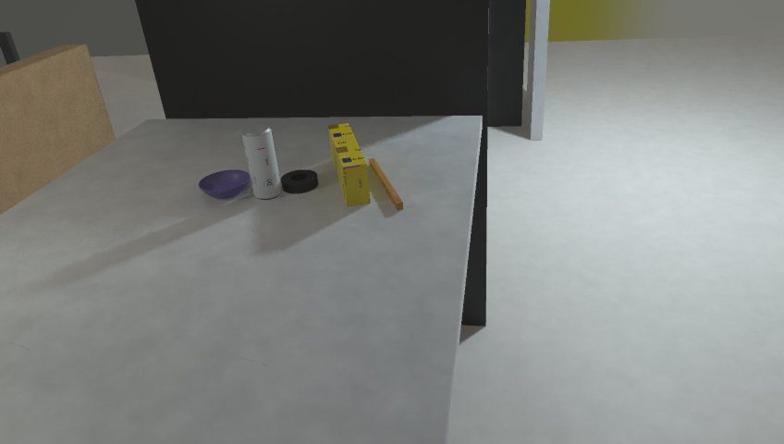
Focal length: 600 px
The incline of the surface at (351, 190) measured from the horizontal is 90°.
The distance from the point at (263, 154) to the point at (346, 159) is 152 millimetres.
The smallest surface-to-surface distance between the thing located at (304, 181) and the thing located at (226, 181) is 60 millimetres.
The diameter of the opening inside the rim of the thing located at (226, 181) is 96 millimetres.
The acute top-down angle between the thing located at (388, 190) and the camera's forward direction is 13°.
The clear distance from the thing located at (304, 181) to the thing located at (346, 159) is 41 millimetres.
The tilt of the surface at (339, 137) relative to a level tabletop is 0°.
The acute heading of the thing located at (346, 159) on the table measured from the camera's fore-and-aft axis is 10°.
